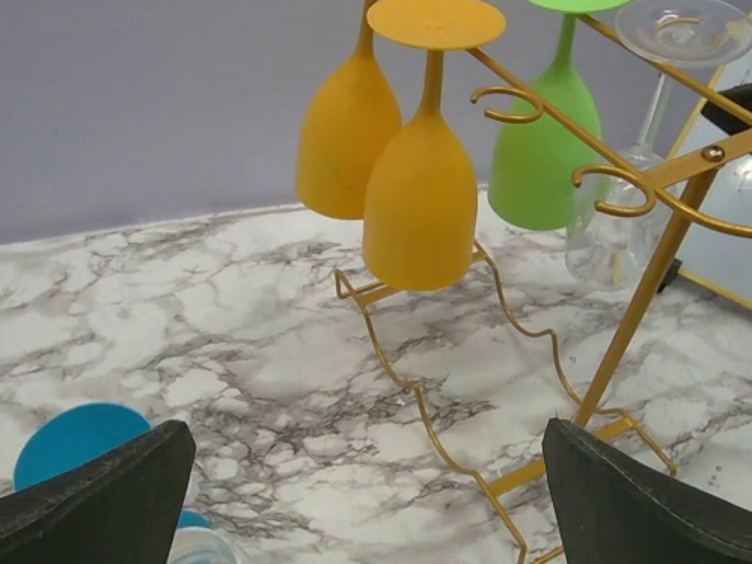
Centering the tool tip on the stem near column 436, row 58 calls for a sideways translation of 1.1 inches to the right.
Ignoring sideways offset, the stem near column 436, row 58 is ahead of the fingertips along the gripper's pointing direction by 9.7 inches.
